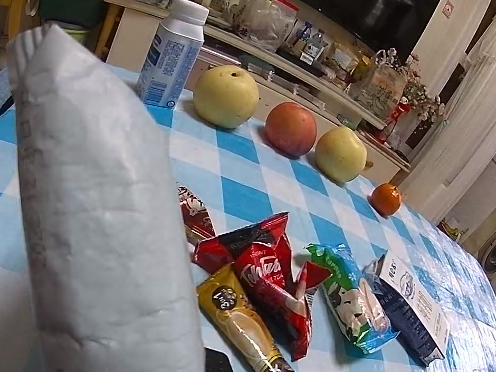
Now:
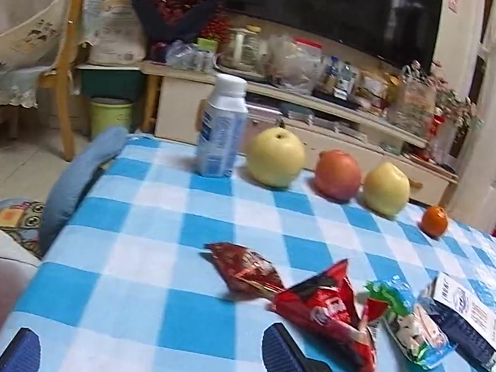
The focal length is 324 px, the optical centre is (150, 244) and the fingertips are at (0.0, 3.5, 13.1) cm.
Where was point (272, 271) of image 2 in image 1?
[202, 212]
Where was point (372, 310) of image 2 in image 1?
[311, 275]
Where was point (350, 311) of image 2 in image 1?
[285, 273]
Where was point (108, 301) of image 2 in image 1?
[5, 226]
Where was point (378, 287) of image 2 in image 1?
[321, 251]
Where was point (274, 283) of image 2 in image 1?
[202, 227]
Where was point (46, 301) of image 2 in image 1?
out of view
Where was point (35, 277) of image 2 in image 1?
out of view
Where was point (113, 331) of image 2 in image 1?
[3, 261]
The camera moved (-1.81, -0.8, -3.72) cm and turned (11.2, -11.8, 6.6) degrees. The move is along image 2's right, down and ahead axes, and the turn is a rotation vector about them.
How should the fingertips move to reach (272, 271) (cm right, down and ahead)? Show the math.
In image 1: (202, 212)
Lens distortion: small
Corrected for the turn = (202, 212) rotated by (-11.2, 11.8, -6.6) degrees = (273, 266)
Disparity in y = 266 - 271 = -5 px, too small to triangulate
Depth by eye ~ 24.7 cm
Right of the camera ~ 9.8 cm
Down from the camera ~ 2.2 cm
Offset = (right, down, depth) - fingertips = (9.8, 2.2, 24.7) - (0.0, 3.5, 13.1) = (9.8, -1.3, 11.6) cm
If I closed now, would that point be between the fingertips? no
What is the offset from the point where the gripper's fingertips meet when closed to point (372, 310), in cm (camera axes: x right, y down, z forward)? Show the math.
In image 1: (311, 275)
Lens distortion: too large to triangulate
Depth by eye ~ 21.3 cm
Right of the camera ~ 17.9 cm
Down from the camera ~ 5.3 cm
Offset = (right, down, depth) - fingertips = (17.9, 5.3, 21.3) - (0.0, 3.5, 13.1) = (17.9, 1.8, 8.2) cm
If I closed now, would that point be between the fingertips? no
